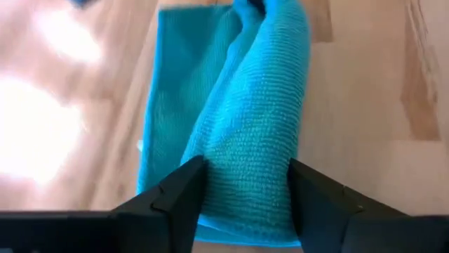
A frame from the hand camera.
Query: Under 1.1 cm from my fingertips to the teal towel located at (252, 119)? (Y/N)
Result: N.
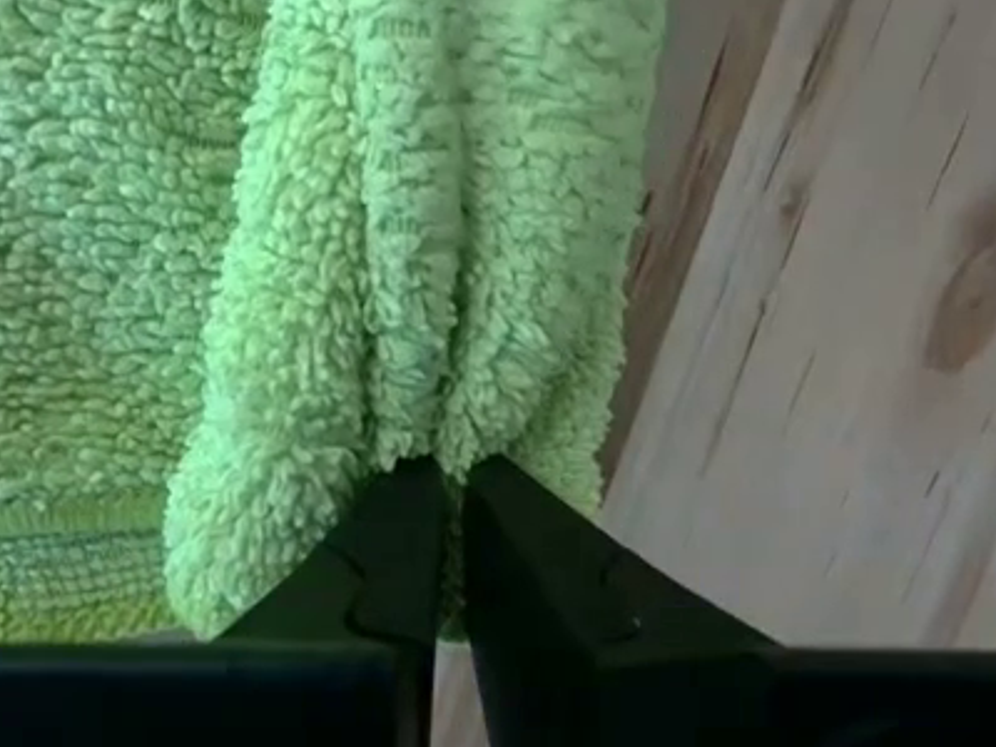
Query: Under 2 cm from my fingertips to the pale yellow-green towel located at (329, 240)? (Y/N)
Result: N.
